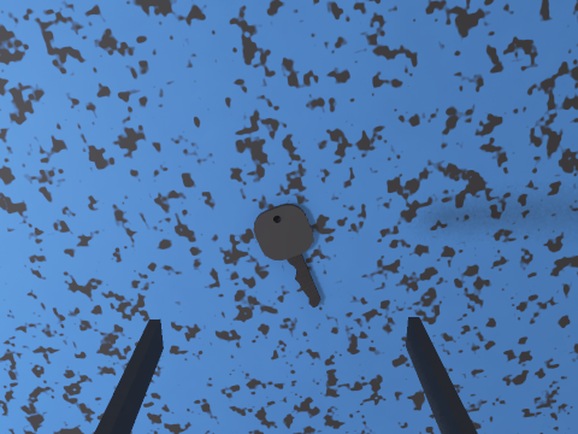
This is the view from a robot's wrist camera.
Determine the distance from the surface at (134, 194) to the key at (288, 242). Report lengths in inches. Just the number.
3.2
Find the distance between the key at (288, 242) and the camera. Report lengths in inches. Just the number.
9.7
What's the depth to the surface at (134, 194) (inches)? Just the number.
9.5
Is the gap between the camera and the surface at (272, 376) smaller than 20 inches? Yes or no?
Yes
